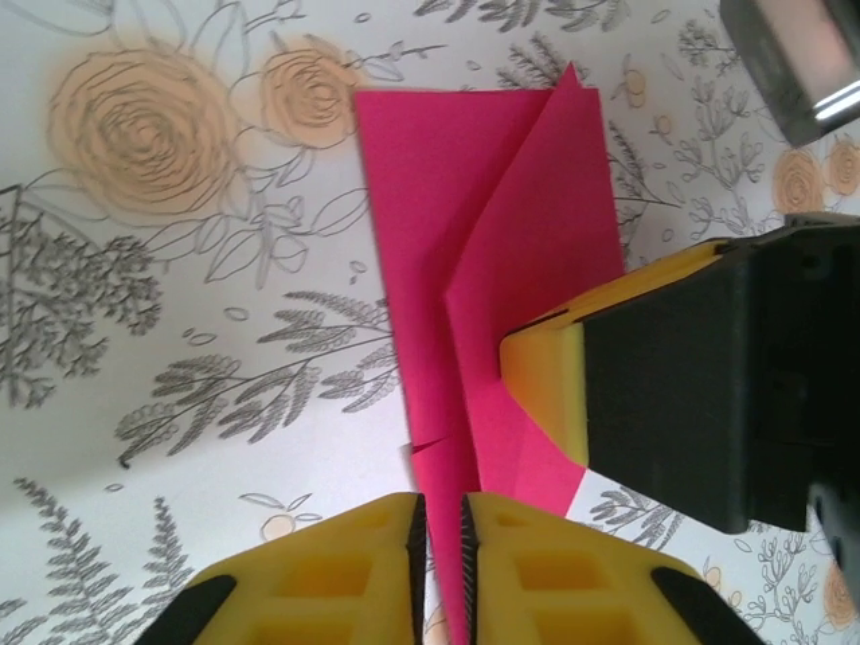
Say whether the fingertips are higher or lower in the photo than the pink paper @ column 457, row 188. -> lower
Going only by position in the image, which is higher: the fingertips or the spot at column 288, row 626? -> the fingertips
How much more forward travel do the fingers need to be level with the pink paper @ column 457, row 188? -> 91 millimetres
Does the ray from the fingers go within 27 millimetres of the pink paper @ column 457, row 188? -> no
